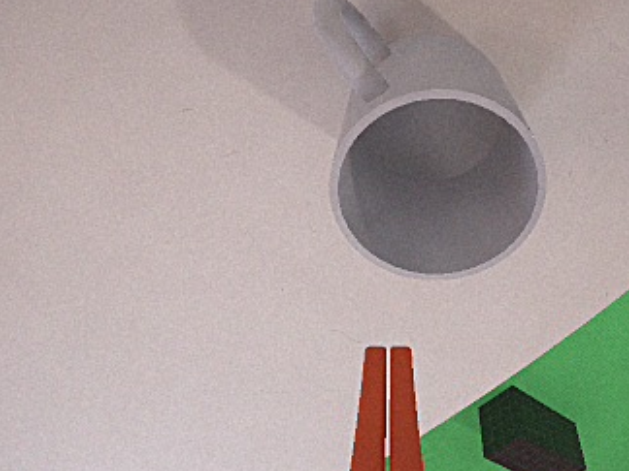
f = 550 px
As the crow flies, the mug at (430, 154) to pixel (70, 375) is 321 millimetres.
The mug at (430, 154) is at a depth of 249 millimetres.
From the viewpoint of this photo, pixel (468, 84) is 165 millimetres away.
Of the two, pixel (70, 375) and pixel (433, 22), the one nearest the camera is pixel (433, 22).
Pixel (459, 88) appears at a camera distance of 160 millimetres.
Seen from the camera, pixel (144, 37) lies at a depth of 239 millimetres.
